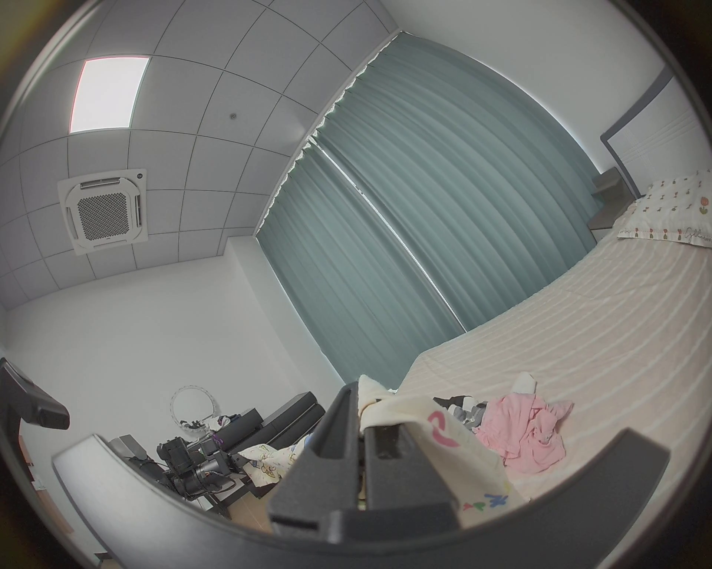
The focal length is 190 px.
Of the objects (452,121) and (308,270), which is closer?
(452,121)

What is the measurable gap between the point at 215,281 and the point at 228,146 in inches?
70.37

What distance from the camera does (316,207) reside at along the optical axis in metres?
2.021

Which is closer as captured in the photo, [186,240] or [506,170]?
[506,170]

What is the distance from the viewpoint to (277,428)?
1.578 meters

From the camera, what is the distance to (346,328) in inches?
85.27

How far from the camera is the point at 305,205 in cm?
210.2

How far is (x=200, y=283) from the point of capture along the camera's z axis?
7.163ft

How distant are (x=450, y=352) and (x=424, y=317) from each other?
53.6cm

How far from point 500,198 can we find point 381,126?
3.894 ft

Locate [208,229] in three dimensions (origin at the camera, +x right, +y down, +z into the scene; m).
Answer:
(-1.938, -0.730, 2.076)

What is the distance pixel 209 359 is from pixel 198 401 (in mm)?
496

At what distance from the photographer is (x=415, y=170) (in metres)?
1.384

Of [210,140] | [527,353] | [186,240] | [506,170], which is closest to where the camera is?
[527,353]

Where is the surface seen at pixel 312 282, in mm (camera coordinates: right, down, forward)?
(-523, -28, 2296)

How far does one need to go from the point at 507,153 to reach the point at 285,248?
255.4 cm

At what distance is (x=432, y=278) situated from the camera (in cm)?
150.9

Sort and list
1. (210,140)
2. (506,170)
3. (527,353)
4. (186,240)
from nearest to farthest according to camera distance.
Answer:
(527,353) → (506,170) → (210,140) → (186,240)

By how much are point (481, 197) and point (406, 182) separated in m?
0.612

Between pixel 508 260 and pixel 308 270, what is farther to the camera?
pixel 308 270

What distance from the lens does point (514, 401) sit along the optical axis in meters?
0.339

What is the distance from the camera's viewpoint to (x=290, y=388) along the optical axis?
2247 millimetres

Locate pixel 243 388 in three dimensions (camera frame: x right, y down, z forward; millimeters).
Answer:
(-1319, 1215, 1874)
